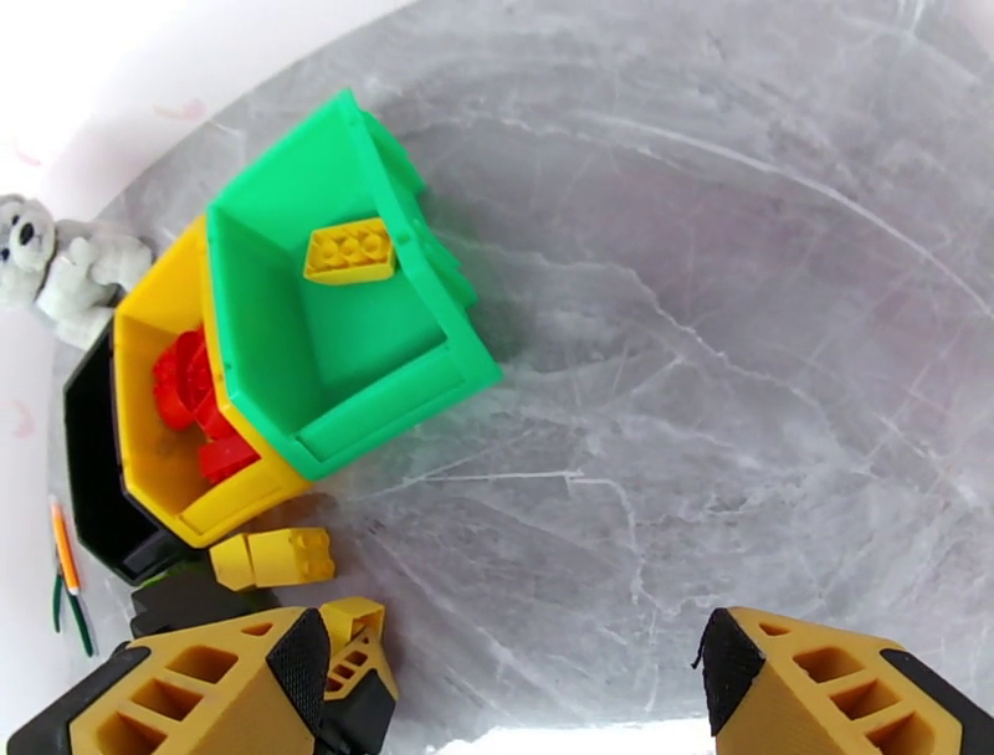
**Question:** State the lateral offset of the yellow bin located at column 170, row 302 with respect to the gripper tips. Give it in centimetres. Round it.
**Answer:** left 25

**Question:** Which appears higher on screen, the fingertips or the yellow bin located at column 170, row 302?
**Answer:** the yellow bin located at column 170, row 302

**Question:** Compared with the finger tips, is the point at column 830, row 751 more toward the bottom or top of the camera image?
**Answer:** bottom

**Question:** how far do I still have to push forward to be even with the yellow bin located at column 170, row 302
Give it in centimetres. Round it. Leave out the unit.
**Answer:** 25

